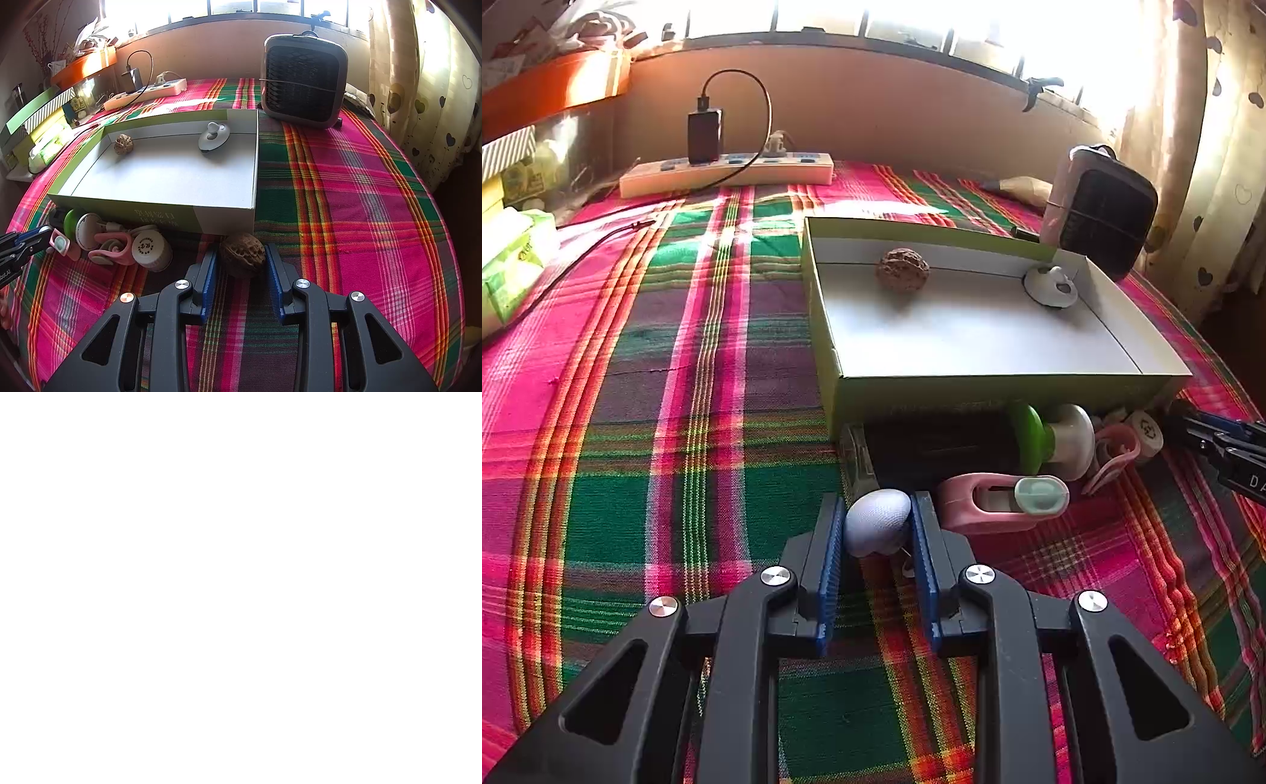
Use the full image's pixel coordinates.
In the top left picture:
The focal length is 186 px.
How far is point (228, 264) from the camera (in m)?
0.11
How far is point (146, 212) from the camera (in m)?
0.12
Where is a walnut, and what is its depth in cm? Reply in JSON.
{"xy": [242, 256], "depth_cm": 10.4}
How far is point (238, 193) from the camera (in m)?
0.16
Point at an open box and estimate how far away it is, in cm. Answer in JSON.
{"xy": [223, 217], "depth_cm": 11.6}
